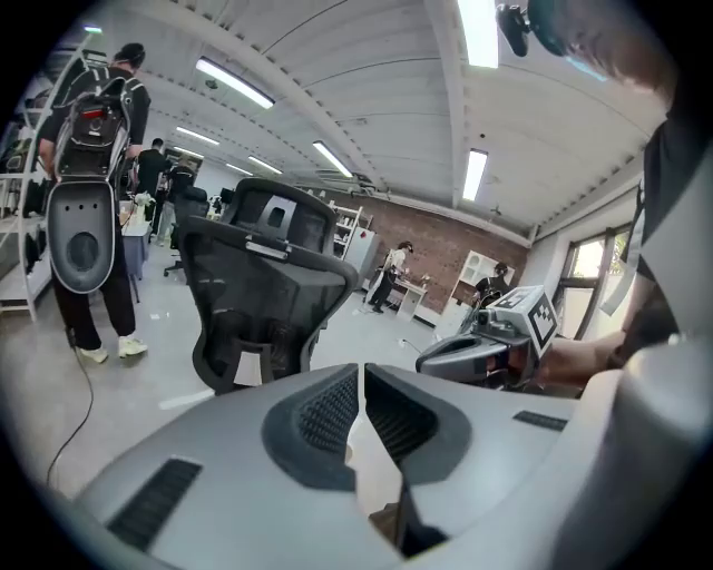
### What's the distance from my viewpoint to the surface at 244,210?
About 0.37 metres.

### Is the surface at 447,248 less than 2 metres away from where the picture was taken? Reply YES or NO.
NO.

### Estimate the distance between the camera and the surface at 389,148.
About 2.45 metres.

